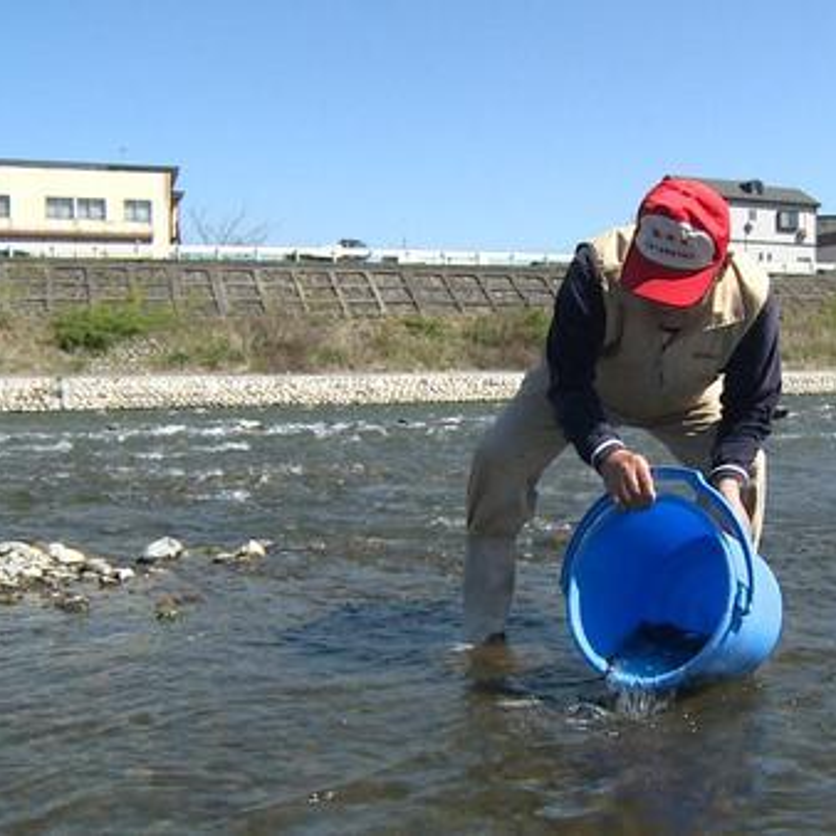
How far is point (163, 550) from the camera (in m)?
6.81
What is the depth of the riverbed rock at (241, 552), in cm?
686.1
